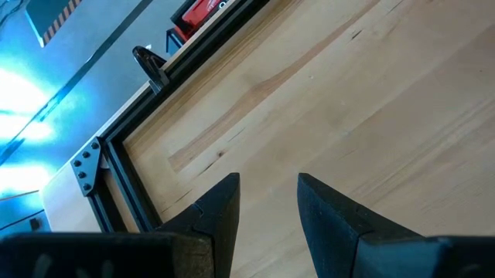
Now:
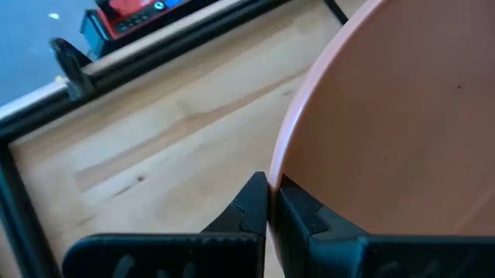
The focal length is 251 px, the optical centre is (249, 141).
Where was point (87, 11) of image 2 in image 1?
[168, 31]
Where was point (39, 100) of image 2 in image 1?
[134, 101]
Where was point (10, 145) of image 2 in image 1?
[124, 142]
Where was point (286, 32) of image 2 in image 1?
out of view
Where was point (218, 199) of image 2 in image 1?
[296, 163]
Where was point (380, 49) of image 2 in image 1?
out of view
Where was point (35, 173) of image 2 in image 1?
[142, 162]
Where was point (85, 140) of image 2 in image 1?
[172, 128]
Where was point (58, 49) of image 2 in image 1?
[138, 55]
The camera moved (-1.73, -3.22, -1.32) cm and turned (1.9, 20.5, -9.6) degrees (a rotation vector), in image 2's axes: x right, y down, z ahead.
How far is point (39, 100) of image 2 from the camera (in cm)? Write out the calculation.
In image 1: (134, 101)
Lens distortion: small
Corrected for the turn = (134, 101) rotated by (-1.9, -20.5, 9.6) degrees = (10, 67)
Disparity in y = 67 - 100 = -33 px
Pixels from centre = 67 - 141 = -74 px
Depth = (focal length * move down - pixels from centre * move ahead) / disparity = (251 * (-3.22) - (-74) * (-1.32)) / (-33) = (-808.22 - 97.68) / (-33) = -905.9 / (-33) = 27.5 cm
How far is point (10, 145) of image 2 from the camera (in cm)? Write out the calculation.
In image 1: (124, 142)
Lens distortion: small
Corrected for the turn = (124, 142) rotated by (-1.9, -20.5, 9.6) degrees = (-18, 116)
Disparity in y = 116 - 145 = -29 px
Pixels from centre = 116 - 141 = -25 px
Depth = (focal length * move down - pixels from centre * move ahead) / disparity = (251 * (-3.22) - (-25) * (-1.32)) / (-29) = (-808.22 - 33) / (-29) = -841.22 / (-29) = 29.0 cm
